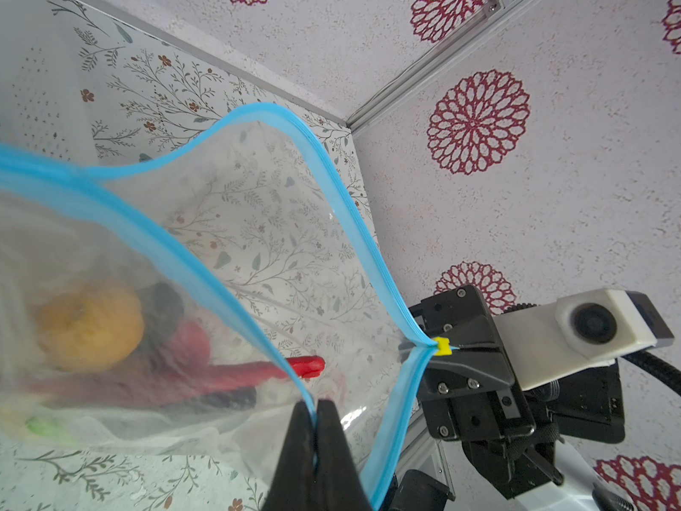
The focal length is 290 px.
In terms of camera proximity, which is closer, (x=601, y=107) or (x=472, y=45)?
(x=601, y=107)

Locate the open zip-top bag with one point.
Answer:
[283,230]

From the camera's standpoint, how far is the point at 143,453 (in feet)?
0.922

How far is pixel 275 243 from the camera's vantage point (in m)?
0.474

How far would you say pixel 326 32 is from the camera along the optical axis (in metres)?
0.576

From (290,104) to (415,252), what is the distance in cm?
46.1

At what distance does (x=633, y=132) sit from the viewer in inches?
20.70

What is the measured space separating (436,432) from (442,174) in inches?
24.28

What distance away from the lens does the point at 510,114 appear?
63.3 centimetres

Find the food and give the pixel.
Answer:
(88,327)

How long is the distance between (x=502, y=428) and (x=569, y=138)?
575 millimetres

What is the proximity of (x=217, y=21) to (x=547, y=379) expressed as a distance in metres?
0.661

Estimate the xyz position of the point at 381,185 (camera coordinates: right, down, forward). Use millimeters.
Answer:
(110, -190, 832)

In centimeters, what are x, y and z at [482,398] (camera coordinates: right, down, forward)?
(10.2, 9.7, 21.9)

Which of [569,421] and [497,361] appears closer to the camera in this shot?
[497,361]

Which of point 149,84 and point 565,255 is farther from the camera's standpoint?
point 565,255

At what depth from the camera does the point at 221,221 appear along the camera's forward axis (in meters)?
0.413

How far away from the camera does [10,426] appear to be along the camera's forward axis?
223 mm

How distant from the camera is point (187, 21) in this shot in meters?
0.474
